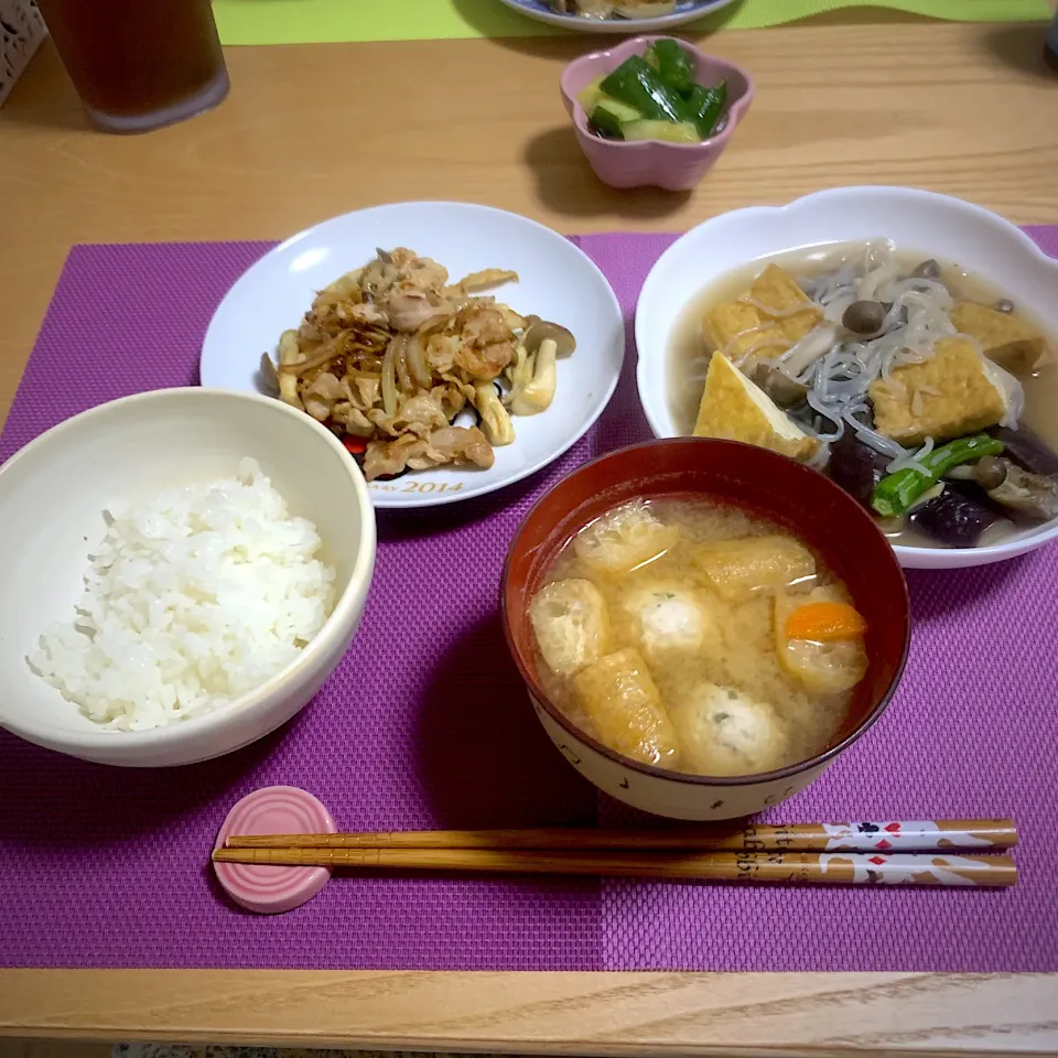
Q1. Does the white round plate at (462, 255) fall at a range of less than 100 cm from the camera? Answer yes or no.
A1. yes

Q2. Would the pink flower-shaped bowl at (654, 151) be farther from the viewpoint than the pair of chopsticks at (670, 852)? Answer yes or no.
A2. yes

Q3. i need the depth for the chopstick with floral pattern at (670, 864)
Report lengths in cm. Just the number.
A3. 35.3

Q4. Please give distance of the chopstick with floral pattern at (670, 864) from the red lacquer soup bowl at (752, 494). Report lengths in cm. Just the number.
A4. 10.9

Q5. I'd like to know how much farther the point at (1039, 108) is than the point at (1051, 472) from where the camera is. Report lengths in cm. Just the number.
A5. 16.7

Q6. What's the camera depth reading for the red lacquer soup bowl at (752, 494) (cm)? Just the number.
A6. 37.2

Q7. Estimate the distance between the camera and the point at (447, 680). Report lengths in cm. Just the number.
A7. 39.9

